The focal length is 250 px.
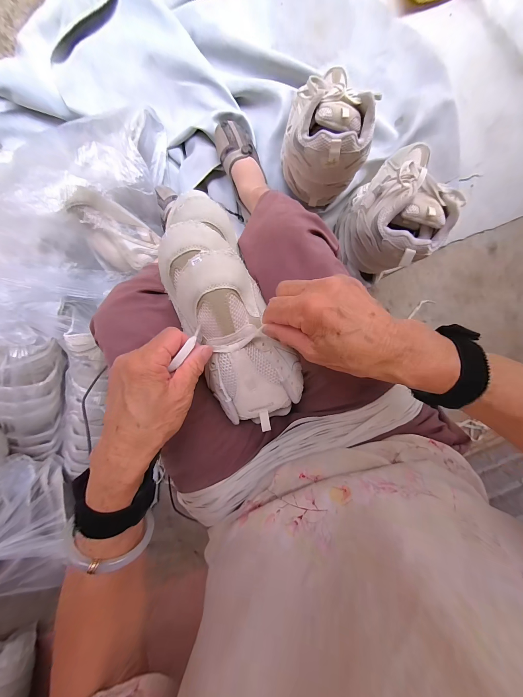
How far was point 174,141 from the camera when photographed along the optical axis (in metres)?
0.62

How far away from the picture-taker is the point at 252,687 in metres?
0.16

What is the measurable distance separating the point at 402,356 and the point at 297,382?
13.2cm

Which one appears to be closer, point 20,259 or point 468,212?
point 20,259

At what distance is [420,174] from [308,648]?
0.56 m

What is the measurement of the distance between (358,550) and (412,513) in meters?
0.06

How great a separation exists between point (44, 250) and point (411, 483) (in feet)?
2.41

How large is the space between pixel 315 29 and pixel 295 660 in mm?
1089

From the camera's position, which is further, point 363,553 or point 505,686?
point 363,553

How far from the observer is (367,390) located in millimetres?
301

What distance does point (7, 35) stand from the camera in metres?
0.61

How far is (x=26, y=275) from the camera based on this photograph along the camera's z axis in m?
0.47

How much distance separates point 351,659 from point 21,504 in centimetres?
68.8

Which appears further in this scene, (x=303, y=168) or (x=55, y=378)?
(x=55, y=378)

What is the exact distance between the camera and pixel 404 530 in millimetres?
199

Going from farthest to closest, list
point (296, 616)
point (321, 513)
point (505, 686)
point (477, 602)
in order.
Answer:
point (321, 513) → point (296, 616) → point (477, 602) → point (505, 686)

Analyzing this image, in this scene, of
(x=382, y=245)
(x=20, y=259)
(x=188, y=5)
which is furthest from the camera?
(x=188, y=5)

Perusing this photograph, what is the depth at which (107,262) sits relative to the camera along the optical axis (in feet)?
1.84

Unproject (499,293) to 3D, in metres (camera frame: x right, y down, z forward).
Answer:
(0.660, -0.153, 0.695)

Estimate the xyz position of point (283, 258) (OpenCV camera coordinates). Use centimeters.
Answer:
(2.3, -9.2, 25.8)

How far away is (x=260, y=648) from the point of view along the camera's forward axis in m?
0.18

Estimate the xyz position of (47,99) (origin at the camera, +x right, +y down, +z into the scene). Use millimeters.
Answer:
(-473, -551, 554)

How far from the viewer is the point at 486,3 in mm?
607
